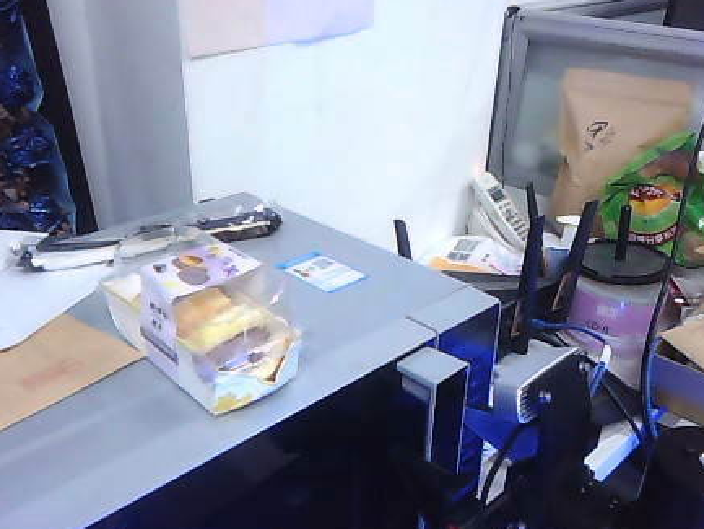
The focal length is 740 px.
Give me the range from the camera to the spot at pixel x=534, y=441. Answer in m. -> Approximately 0.478 meters
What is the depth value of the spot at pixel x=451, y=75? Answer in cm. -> Approximately 112.1 centimeters
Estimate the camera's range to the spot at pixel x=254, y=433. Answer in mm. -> Approximately 403 millimeters
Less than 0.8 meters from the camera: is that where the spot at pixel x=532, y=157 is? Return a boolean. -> False
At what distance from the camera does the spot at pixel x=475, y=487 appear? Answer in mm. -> Approximately 458 millimeters
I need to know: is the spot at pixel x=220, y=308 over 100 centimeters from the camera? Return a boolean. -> False
